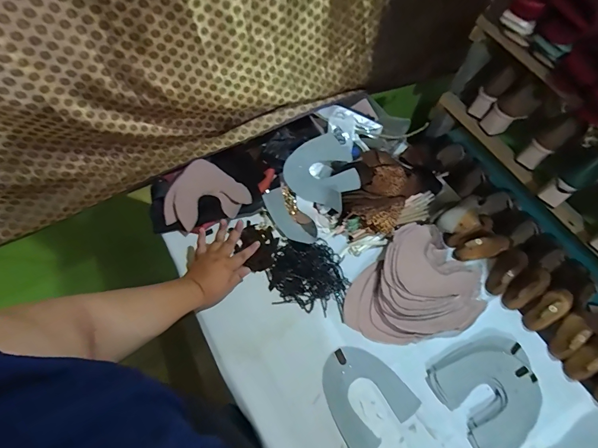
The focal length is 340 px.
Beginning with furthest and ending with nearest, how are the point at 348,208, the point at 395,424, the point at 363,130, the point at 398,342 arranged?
the point at 363,130 > the point at 348,208 > the point at 398,342 > the point at 395,424

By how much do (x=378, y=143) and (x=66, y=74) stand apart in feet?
2.174

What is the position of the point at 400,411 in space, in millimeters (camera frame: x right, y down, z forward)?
(184, 338, 609)

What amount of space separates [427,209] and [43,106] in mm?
824

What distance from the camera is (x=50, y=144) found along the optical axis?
2.349 feet

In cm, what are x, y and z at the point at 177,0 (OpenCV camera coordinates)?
(-20.9, -38.5, 58.1)

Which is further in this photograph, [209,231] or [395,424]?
[209,231]

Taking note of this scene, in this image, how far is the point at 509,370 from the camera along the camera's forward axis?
0.643m

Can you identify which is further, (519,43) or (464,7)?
(464,7)

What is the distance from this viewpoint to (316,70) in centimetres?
83.9

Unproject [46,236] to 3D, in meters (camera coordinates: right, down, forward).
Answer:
(-0.776, 0.039, 1.036)

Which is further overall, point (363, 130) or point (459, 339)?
point (363, 130)

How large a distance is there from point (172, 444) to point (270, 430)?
384mm

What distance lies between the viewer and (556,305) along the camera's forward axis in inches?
26.63

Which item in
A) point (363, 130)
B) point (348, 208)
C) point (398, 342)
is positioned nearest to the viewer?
point (398, 342)

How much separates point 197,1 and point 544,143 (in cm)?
75.1

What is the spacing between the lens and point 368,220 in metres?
0.758

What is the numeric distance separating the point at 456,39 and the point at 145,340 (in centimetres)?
113.4

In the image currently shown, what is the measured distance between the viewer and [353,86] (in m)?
0.923

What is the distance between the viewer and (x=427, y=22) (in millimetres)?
910

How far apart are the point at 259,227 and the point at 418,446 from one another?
515mm

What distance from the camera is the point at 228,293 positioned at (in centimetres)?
69.5

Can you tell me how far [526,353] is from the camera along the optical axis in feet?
2.241
